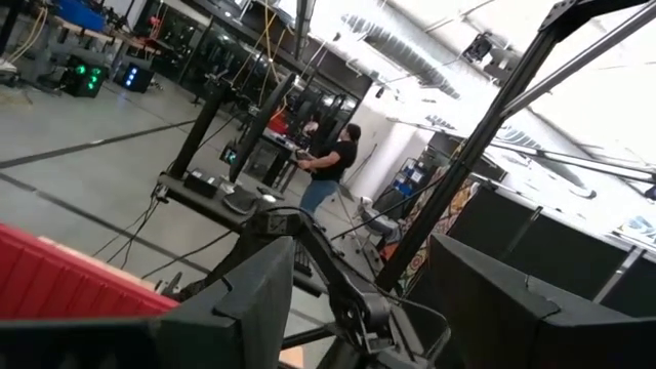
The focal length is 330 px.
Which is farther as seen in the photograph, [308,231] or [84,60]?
[84,60]

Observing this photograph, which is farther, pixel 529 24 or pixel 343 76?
pixel 343 76

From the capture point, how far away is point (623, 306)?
6.654 ft

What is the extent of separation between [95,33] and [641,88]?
592.9 centimetres

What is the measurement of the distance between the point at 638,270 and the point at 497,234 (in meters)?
1.163

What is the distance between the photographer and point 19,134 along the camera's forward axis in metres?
2.720

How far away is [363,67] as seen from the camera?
5.461 meters

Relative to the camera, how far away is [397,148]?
5.665m

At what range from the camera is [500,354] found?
0.227ft

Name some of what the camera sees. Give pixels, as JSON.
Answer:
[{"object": "person", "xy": [330, 168]}]

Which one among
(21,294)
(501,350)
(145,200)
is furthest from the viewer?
(145,200)

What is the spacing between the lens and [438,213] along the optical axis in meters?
0.745

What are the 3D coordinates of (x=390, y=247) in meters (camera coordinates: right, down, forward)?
(0.891, 0.897, 4.999)

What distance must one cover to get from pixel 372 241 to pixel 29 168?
14.058 feet

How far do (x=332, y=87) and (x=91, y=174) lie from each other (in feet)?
12.324

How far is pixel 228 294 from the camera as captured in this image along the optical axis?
6.7 cm

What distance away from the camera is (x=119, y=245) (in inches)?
89.42

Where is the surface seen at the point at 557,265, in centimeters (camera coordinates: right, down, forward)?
(177.4, 61.2, 257.7)
